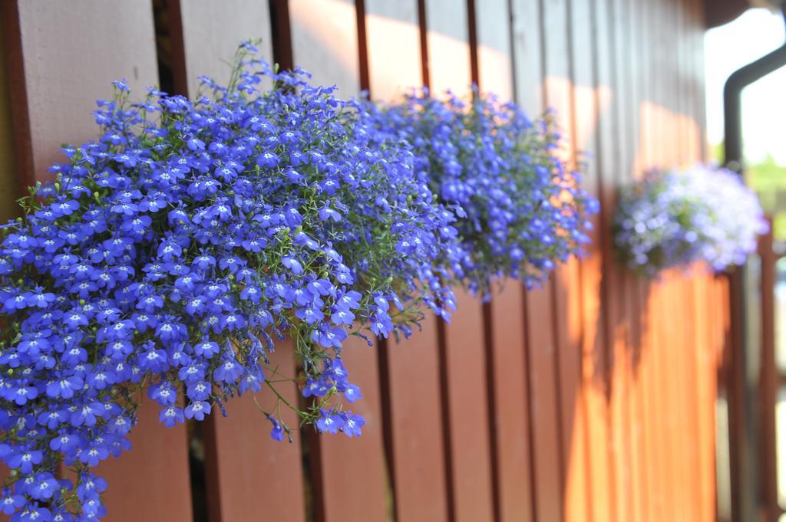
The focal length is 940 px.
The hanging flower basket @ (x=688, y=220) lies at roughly 2.75 metres from the camera.
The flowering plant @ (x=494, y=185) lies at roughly 1.68 metres from the camera.
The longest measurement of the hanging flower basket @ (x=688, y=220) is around 0.45 metres.
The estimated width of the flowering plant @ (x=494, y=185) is 0.41 metres.
